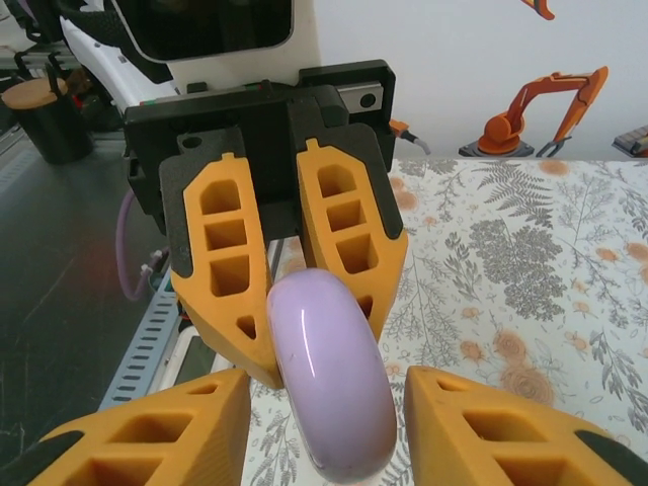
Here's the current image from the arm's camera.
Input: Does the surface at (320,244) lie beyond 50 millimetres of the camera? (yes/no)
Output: yes
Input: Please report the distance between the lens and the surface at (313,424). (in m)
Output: Depth: 0.081 metres.
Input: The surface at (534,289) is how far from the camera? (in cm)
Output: Depth: 43.9 centimetres.
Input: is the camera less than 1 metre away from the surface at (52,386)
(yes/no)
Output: yes
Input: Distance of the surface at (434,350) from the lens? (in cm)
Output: Approximately 39.5 centimetres.
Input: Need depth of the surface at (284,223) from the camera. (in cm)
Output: 17.0 centimetres from the camera.
